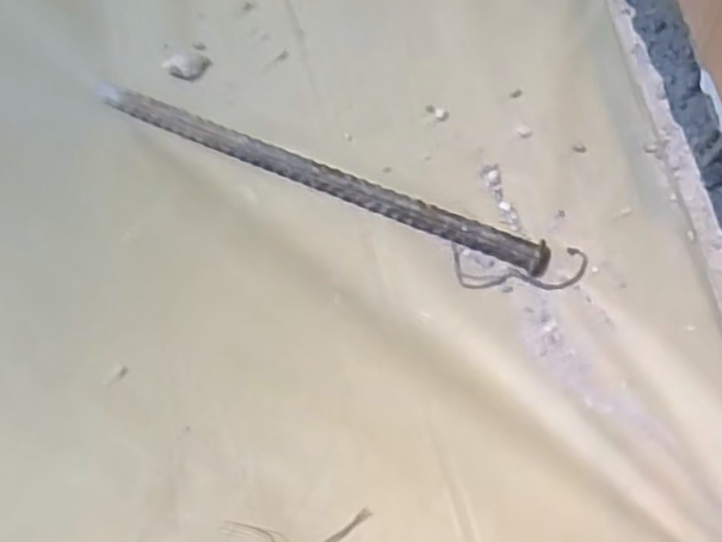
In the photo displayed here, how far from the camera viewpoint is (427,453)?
1.448 ft

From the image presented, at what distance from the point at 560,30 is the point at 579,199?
0.13 metres

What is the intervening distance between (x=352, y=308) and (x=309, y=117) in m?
0.15

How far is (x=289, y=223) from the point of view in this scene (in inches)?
20.87

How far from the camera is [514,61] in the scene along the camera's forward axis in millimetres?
572

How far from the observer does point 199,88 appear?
587 millimetres

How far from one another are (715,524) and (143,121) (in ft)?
1.47

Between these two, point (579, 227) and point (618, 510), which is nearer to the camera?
point (618, 510)

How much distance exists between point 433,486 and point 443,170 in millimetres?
214

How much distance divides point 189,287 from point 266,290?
0.159 feet

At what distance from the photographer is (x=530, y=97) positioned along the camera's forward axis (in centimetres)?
56.1

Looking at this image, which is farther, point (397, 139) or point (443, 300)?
point (397, 139)

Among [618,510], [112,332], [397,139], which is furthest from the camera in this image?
[397,139]

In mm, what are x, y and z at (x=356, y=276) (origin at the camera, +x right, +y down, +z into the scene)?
(-3, 3, 509)

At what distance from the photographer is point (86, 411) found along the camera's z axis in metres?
0.46

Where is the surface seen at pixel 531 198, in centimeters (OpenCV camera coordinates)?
(11.2, -4.8, 53.0)

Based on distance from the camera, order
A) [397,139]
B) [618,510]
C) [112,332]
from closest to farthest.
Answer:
[618,510]
[112,332]
[397,139]

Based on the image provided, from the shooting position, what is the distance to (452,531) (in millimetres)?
422

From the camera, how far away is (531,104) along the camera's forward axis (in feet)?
1.84

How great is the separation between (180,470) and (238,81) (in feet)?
0.94

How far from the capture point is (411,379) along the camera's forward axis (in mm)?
467

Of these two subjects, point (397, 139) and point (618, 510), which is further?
point (397, 139)

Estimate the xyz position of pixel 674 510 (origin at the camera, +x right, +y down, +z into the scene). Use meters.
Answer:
(0.168, 0.128, 0.425)
